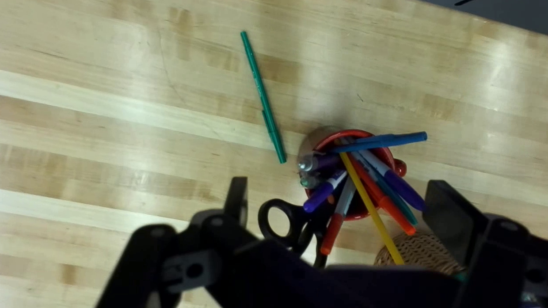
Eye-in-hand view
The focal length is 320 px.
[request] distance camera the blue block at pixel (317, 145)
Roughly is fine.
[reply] Blue block not visible
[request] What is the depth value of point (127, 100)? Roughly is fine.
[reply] About 361 millimeters
